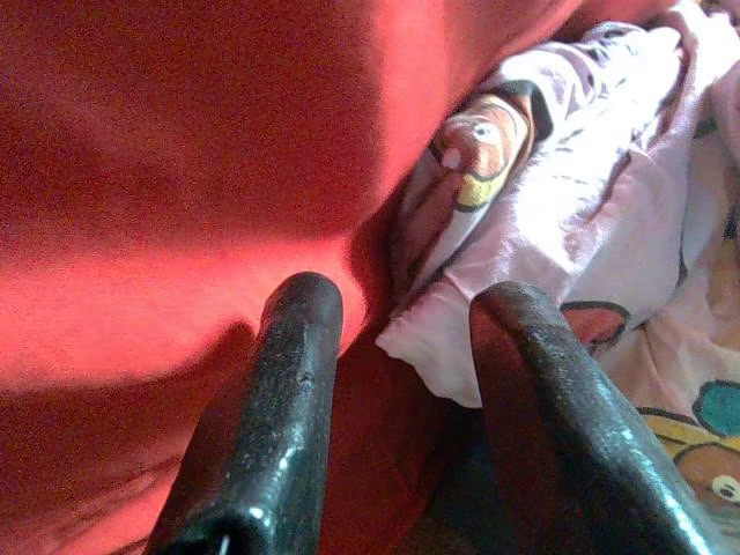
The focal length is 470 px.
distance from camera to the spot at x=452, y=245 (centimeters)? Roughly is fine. 23 cm
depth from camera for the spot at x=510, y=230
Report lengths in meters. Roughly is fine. 0.23 m
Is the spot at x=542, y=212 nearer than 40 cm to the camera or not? yes
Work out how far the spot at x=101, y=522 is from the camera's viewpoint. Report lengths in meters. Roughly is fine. 0.15 m
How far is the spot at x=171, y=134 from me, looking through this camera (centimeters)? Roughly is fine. 9 cm
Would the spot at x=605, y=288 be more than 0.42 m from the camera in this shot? no
